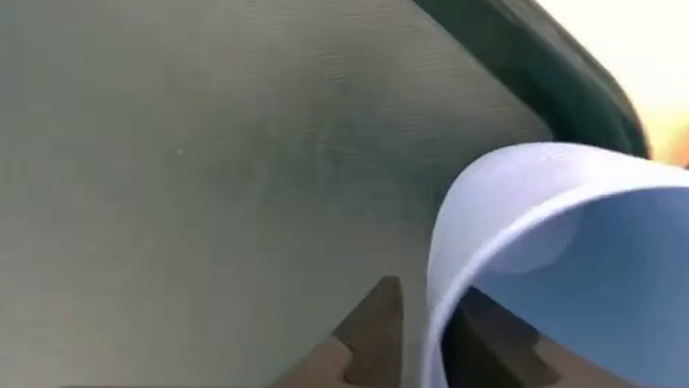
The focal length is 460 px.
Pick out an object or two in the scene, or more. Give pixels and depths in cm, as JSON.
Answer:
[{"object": "tray", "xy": [170, 141], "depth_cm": 17.1}, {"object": "cup", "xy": [628, 298], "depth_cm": 13.5}]

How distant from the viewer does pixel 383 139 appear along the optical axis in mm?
172

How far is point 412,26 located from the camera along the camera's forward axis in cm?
16.2

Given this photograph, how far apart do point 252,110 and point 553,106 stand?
0.11 meters

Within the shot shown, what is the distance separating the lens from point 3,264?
0.18 m

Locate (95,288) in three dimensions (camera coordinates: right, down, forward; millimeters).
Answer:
(-98, 37, 185)

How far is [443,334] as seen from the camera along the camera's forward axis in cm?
9.3

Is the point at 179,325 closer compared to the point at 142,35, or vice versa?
the point at 142,35

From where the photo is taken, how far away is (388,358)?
0.07m

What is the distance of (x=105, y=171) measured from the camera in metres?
0.17

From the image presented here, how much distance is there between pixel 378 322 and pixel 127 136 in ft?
0.43

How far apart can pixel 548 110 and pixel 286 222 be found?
106 millimetres

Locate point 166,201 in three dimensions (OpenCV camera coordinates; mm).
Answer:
(-66, 3, 177)

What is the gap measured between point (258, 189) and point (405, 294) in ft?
0.24

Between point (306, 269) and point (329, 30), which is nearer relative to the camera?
point (329, 30)

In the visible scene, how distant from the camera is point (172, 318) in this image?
0.19m

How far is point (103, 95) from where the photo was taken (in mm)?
167
